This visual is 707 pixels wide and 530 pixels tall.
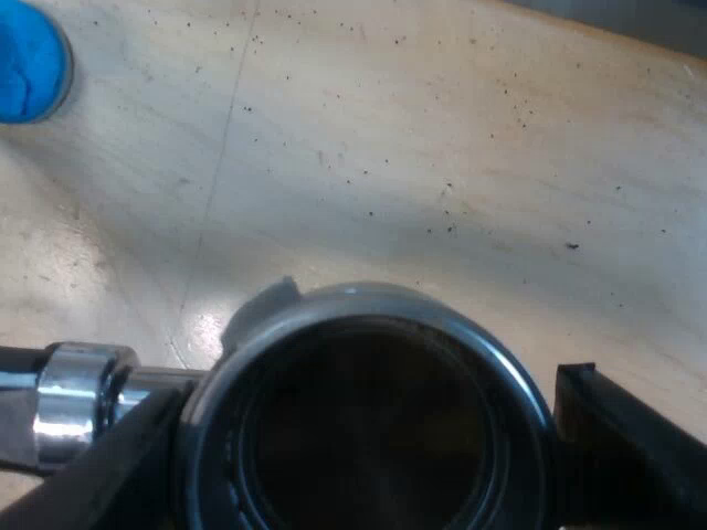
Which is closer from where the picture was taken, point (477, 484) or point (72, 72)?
point (477, 484)

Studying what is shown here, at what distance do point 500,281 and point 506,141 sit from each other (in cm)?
5.4

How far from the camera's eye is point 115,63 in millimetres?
280

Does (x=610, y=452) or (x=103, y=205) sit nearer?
(x=610, y=452)

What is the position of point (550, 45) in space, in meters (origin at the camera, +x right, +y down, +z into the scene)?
(0.071, -0.087, 0.256)

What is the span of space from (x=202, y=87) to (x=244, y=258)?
0.07 m

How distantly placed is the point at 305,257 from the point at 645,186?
0.440ft

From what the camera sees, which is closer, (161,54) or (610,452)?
(610,452)

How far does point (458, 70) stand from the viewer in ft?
0.86

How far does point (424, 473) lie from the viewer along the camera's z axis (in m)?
0.12

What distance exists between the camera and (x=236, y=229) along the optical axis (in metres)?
0.28

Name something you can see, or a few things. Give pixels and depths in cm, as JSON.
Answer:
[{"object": "wooden tabletop", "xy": [442, 144], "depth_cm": 26.5}, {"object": "blue tamper", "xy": [28, 61], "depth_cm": 26.6}]

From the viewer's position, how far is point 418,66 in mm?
264

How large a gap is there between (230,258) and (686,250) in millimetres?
179

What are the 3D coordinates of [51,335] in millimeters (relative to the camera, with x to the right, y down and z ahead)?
(-135, 25, 295)

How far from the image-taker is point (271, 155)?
275 millimetres

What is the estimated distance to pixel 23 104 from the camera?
10.65 inches

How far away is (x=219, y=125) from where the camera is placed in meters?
0.28
